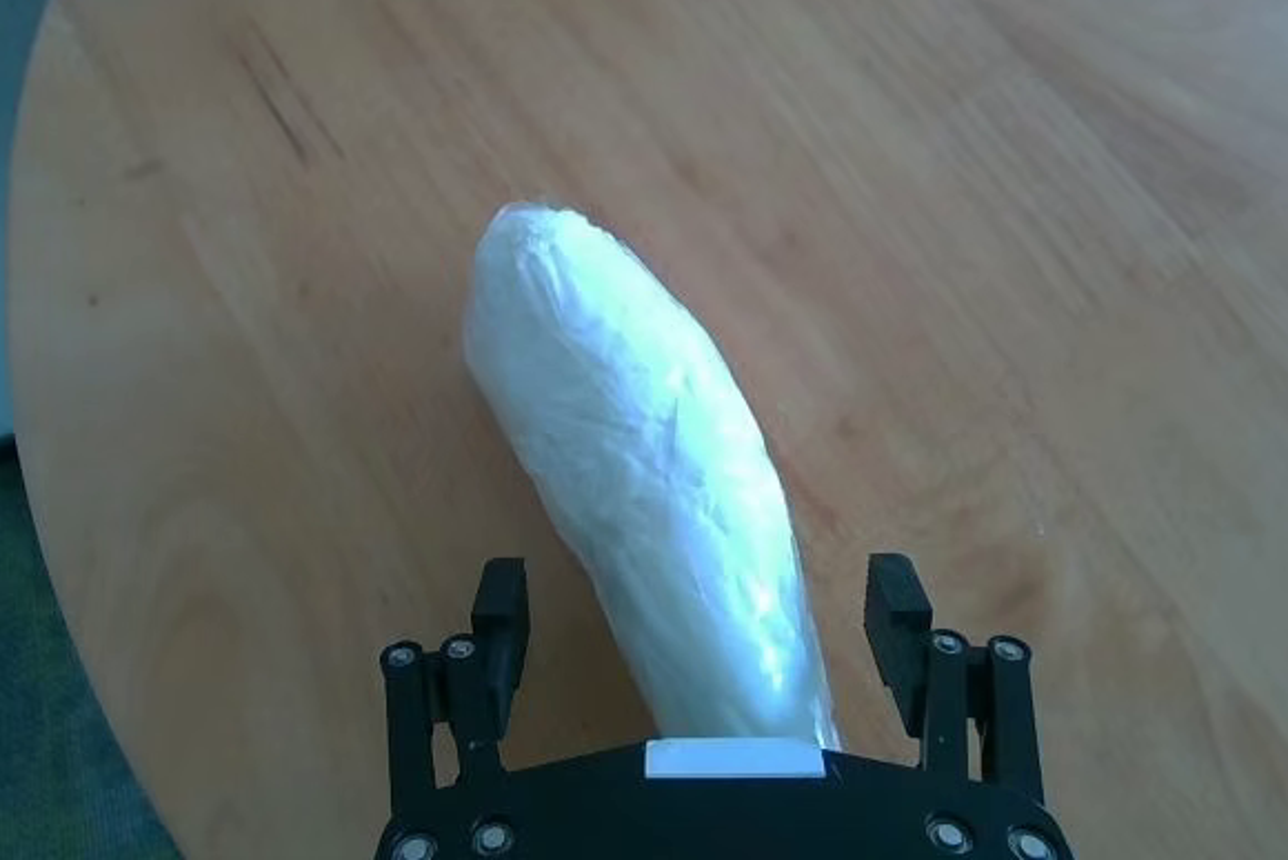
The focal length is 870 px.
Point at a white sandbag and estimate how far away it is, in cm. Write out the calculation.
Pixel: (625, 416)
Edges: (560, 535), (758, 430)
Size in the image = sqrt((758 - 560)**2 + (535 - 430)**2) = 224 px
Real size ~ 4.3 cm
Depth = focal length * real size / size in the image = 870 * 4.3 / 224 = 16.7 cm
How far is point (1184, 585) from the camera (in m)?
0.206
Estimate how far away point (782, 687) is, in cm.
15.0
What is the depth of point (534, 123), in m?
0.238
